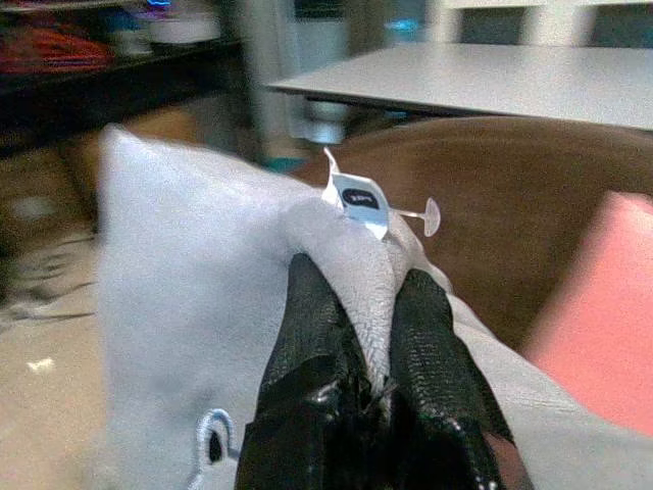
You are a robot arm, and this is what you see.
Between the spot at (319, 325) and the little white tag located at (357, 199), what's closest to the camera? The spot at (319, 325).
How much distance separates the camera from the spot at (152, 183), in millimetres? 151 millimetres.
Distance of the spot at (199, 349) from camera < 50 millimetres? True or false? False.
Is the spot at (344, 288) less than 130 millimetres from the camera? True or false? True.
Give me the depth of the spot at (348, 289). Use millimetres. 69 millimetres.
